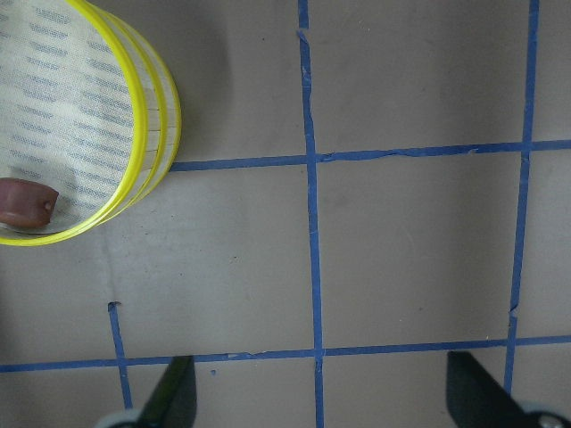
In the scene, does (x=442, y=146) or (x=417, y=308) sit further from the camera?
(x=417, y=308)

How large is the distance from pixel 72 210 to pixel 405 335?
394 millimetres

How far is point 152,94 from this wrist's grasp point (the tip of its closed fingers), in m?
0.288

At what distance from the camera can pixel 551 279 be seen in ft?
1.604

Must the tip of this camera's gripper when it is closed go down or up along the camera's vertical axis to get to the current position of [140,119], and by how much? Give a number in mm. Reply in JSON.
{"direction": "up", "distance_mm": 133}

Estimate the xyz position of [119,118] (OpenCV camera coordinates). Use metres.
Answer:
(-0.148, -0.084, 0.365)

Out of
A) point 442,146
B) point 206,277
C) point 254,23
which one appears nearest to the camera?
point 254,23

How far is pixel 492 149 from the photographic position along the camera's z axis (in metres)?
0.455

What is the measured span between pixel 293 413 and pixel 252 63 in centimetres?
42.6

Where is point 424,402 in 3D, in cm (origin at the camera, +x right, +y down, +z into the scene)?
(17.4, 24.0, 52.7)

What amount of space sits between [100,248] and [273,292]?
208 millimetres

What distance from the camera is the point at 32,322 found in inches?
19.84

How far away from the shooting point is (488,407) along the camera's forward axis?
0.376ft

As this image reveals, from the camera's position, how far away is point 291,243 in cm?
48.0

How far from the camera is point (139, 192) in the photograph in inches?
15.17

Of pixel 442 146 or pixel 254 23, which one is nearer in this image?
pixel 254 23

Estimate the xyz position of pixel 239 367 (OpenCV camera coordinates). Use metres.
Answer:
(-0.060, 0.192, 0.517)

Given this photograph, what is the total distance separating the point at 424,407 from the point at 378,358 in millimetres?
93

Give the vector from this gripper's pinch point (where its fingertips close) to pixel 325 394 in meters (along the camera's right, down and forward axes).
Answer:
(0.036, 0.171, 0.365)

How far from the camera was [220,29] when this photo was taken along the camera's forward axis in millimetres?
429

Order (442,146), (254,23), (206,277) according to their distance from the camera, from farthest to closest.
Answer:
(206,277) → (442,146) → (254,23)

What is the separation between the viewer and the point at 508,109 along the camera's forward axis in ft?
1.461

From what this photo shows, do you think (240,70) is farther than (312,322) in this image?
No

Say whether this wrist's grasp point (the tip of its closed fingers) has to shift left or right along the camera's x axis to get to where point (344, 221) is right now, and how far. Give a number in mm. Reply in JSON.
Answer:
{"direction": "right", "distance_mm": 54}

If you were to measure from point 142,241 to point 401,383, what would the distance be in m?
0.363

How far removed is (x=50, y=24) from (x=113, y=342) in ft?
1.174

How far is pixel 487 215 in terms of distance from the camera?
0.472 meters
